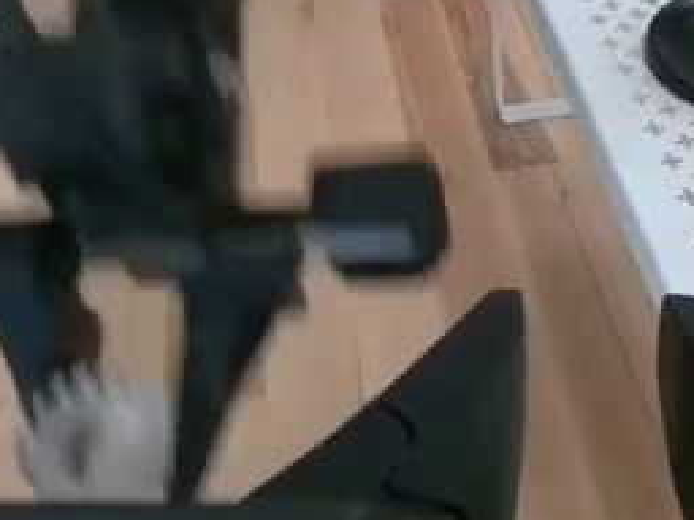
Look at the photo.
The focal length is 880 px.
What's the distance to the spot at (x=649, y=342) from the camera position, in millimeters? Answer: 406 millimeters.
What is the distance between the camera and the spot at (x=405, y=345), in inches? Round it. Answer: 17 inches.
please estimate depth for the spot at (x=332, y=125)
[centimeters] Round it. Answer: 55 centimeters.
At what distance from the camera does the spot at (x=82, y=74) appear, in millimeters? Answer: 239 millimeters.
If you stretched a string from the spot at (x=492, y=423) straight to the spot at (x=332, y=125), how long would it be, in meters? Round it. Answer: 0.48 meters.
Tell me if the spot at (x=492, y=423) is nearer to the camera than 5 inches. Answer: Yes.
